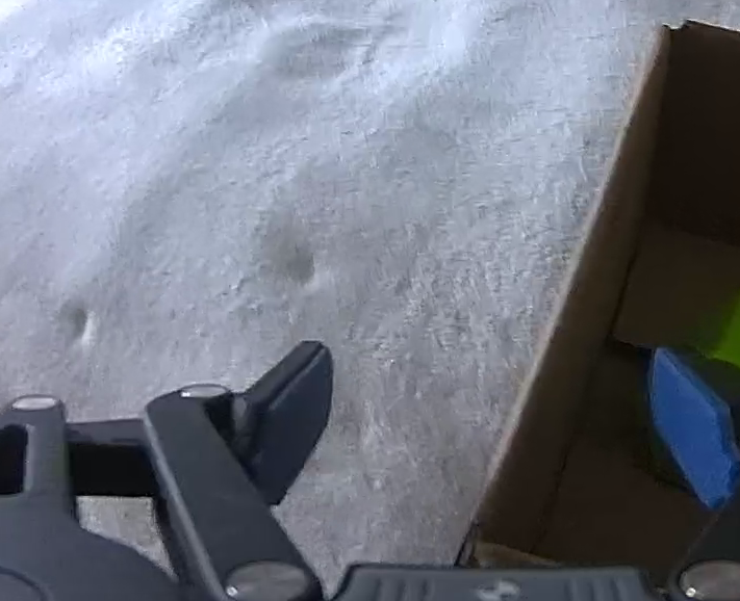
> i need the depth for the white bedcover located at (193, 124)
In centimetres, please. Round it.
39
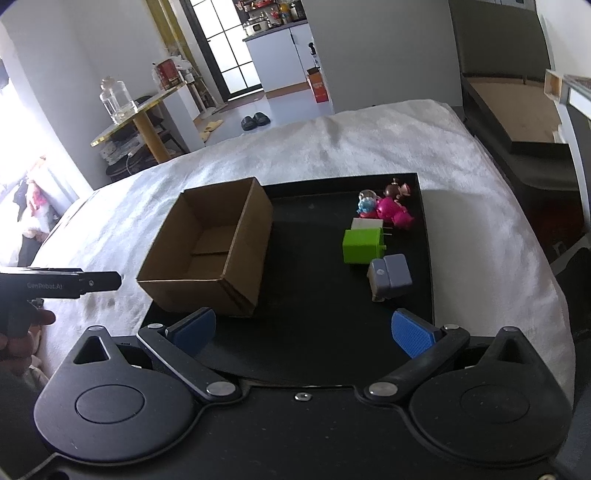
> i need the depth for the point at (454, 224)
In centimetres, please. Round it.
34
